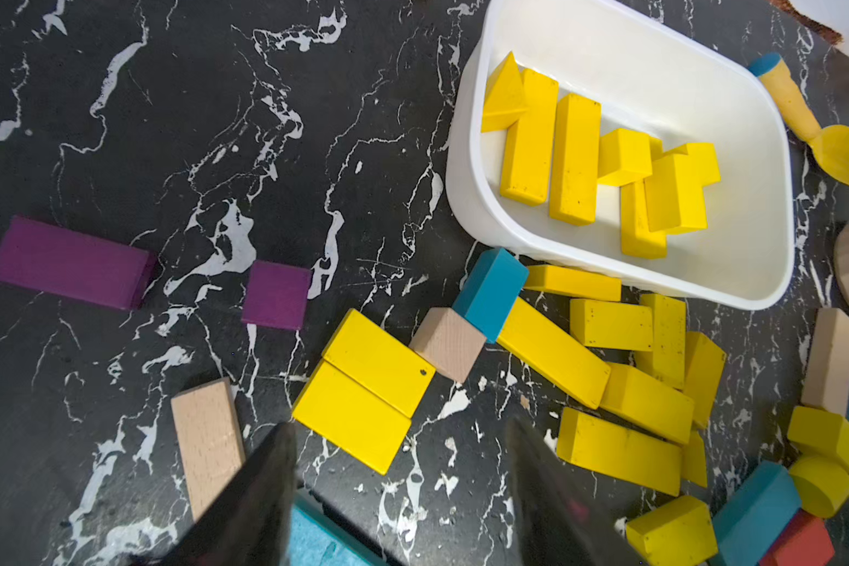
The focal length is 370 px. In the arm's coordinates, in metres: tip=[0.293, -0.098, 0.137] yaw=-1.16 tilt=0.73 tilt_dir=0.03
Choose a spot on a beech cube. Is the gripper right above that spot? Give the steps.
Beech cube: at (448, 346)
Where the gripper would land: (340, 374)
Offset right in the image: about 0.057 m
Offset up in the image: about 0.013 m
Image right, in the arm's axes = (cos(yaw), sin(yaw)) = (cos(-1.16), sin(-1.16)) = (0.399, -0.917)
Image up, in the arm's axes = (-sin(yaw), cos(yaw)) = (0.917, 0.399)
Move = offset right * image right + offset up * image up = 0.057 * (0.399, -0.917) + 0.013 * (0.917, 0.399) = (0.035, -0.047) m
Goal = tip + move = (0.293, -0.098) + (0.035, -0.047) = (0.328, -0.145) m
Length of the move = sqrt(0.035^2 + (-0.047)^2) = 0.059 m
Lined up (within 0.02 m)? 0.059 >= 0.02, so no
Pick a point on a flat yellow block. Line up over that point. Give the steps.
Flat yellow block: at (362, 391)
Where the gripper would land: (340, 374)
Offset right in the image: about 0.013 m
Offset up in the image: about -0.009 m
Image right, in the arm's axes = (cos(yaw), sin(yaw)) = (cos(-1.16), sin(-1.16)) = (0.399, -0.917)
Image up, in the arm's axes = (-sin(yaw), cos(yaw)) = (0.917, 0.399)
Move = offset right * image right + offset up * image up = 0.013 * (0.399, -0.917) + (-0.009) * (0.917, 0.399) = (-0.003, -0.016) m
Goal = tip + move = (0.293, -0.098) + (-0.003, -0.016) = (0.290, -0.114) m
Length of the move = sqrt((-0.003)^2 + (-0.016)^2) = 0.016 m
Lined up before moving (within 0.02 m)? 0.016 < 0.02, so yes
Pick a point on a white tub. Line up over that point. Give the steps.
White tub: at (630, 55)
Where the gripper would land: (340, 374)
Offset right in the image: about 0.192 m
Offset up in the image: about 0.198 m
Image right, in the arm's axes = (cos(yaw), sin(yaw)) = (cos(-1.16), sin(-1.16)) = (0.399, -0.917)
Image up, in the arm's axes = (-sin(yaw), cos(yaw)) = (0.917, 0.399)
Move = offset right * image right + offset up * image up = 0.192 * (0.399, -0.917) + 0.198 * (0.917, 0.399) = (0.258, -0.097) m
Goal = tip + move = (0.293, -0.098) + (0.258, -0.097) = (0.551, -0.195) m
Length of the move = sqrt(0.258^2 + (-0.097)^2) = 0.276 m
Lined up before moving (within 0.02 m)? 0.276 >= 0.02, so no
